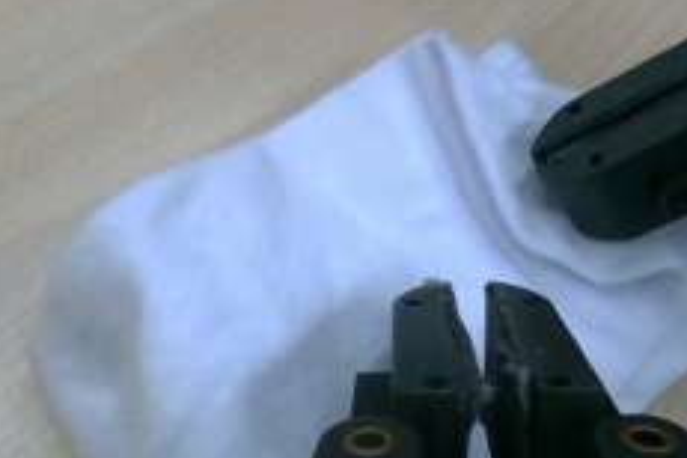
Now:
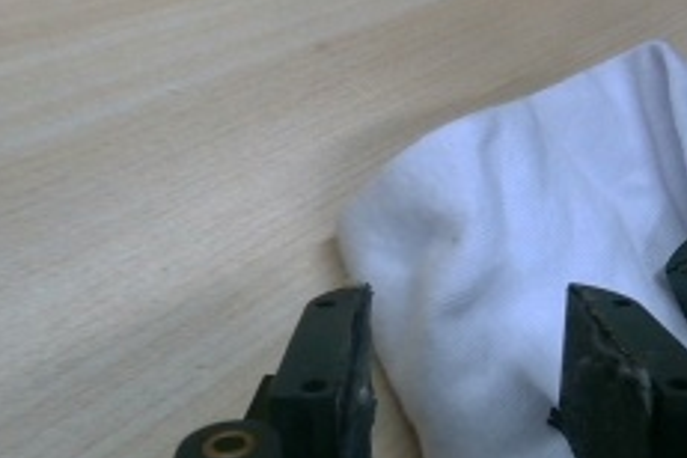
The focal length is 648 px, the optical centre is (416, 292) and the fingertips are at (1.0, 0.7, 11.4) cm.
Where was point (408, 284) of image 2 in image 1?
[119, 411]
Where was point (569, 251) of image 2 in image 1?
[331, 329]
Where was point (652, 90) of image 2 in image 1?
[438, 94]
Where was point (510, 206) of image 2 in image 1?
[230, 279]
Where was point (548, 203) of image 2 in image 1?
[292, 266]
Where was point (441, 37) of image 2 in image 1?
[184, 71]
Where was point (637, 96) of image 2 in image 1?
[424, 104]
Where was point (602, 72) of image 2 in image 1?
[369, 84]
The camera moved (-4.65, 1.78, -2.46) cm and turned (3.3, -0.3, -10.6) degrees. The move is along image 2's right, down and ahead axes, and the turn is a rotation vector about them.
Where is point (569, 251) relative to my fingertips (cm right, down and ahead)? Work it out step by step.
Match in image 1: (331, 329)
Lens distortion: small
Corrected for the turn = (331, 329) rotated by (-3.3, 0.3, 10.6) degrees = (325, 350)
Parallax in x = 325 − 569 = -244 px
Pixels from centre = 325 − 416 = -91 px
Depth = (focal length × move right − pixels from centre × move ahead) ÷ parallax = (648 × (-4.65) − (-91) × (-2.46)) ÷ (-244) = (-3013.2 − 223.86) ÷ (-244) = -3237.06 ÷ (-244) = 13.3 cm
Right of the camera = (x − centre x) × depth ÷ focal length = (569 − 416) × 13.3 ÷ 648 = 3.1 cm
Down from the camera = (y − centre y) × depth ÷ focal length = (251 − 292) × 13.3 ÷ 648 = -0.8 cm
From the fingertips = (right, down, depth) − fingertips = (3.1, -0.8, 13.3) − (1.0, 0.7, 11.4) = (2.1, -1.5, 1.9) cm
Would the fingertips close on that exact spot? no
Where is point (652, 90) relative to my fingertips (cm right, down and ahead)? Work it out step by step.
Match in image 1: (438, 94)
Lens distortion: small
Corrected for the turn = (438, 94) rotated by (-3.3, 0.3, 10.6) degrees = (473, 141)
Parallax in x = 473 − 652 = -179 px
Pixels from centre = 473 − 416 = 57 px
Depth = (focal length × move right − pixels from centre × move ahead) ÷ parallax = (648 × (-4.65) − 57 × (-2.46)) ÷ (-179) = (-3013.2 − (-140.22)) ÷ (-179) = -2872.98 ÷ (-179) = 16.1 cm
Right of the camera = (x − centre x) × depth ÷ focal length = (652 − 416) × 16.1 ÷ 648 = 5.9 cm
Down from the camera = (y − centre y) × depth ÷ focal length = (90 − 292) × 16.1 ÷ 648 = -5.0 cm
From the fingertips = (right, down, depth) − fingertips = (5.9, -5.0, 16.1) − (1.0, 0.7, 11.4) = (4.9, -5.7, 4.7) cm
Would the fingertips close on that exact spot? no
